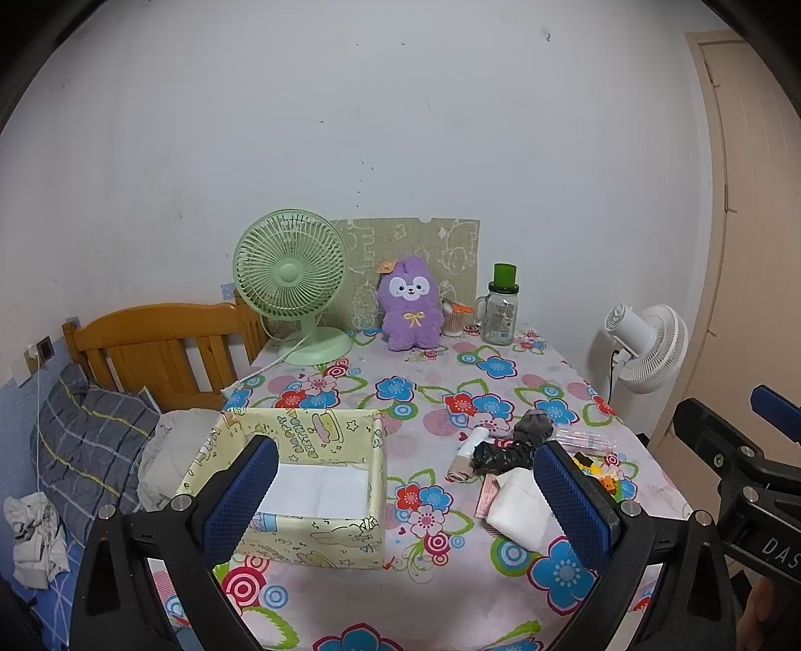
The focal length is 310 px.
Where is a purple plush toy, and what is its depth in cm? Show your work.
Position in the image: (407, 290)
Opposite edges: (384, 308), (438, 299)
Size in the image = sqrt((438 - 384)**2 + (308 - 299)**2) = 55 px
Real size ~ 12.9 cm
Distance from the camera = focal length * real size / size in the image = 310 * 12.9 / 55 = 72.7 cm
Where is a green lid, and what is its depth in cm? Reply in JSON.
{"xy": [504, 272], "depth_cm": 65.2}
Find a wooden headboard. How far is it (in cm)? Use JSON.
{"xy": [143, 340], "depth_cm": 71.9}
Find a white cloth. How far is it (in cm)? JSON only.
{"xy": [521, 514], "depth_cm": 28.1}
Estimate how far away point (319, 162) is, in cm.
62.1
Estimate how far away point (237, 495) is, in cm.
7.5
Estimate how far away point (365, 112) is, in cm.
57.4
